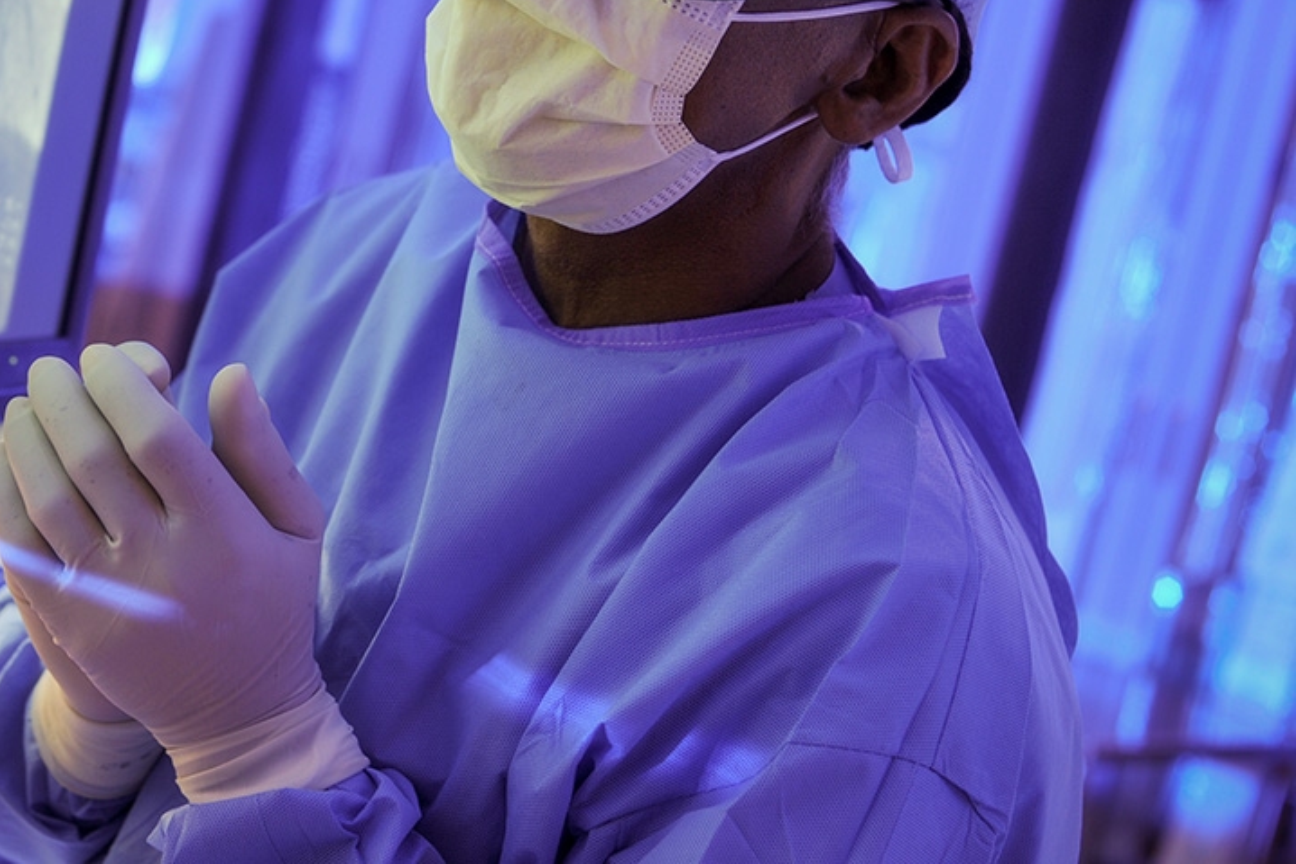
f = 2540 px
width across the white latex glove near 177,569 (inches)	4.0
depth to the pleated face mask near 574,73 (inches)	37.3
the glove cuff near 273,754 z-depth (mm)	875
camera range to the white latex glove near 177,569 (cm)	84.3
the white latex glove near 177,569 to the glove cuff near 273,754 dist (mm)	81
